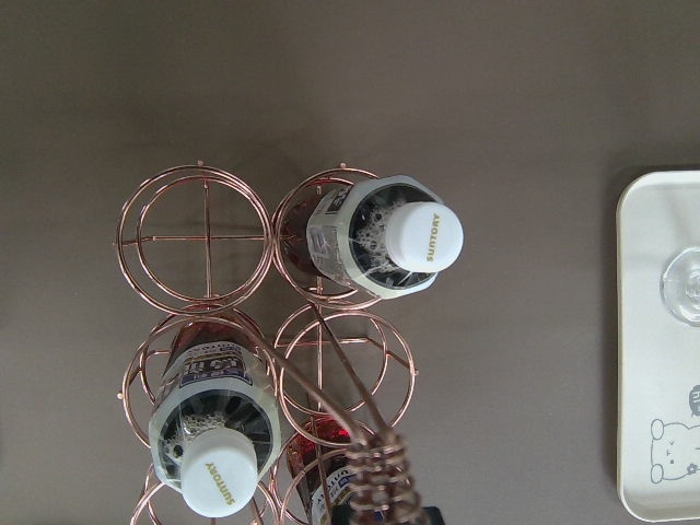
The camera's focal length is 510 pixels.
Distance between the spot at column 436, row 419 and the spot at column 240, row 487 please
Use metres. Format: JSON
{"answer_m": 0.265}
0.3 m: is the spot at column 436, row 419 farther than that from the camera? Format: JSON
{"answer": true}
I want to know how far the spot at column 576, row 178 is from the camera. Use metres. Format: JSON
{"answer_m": 0.433}
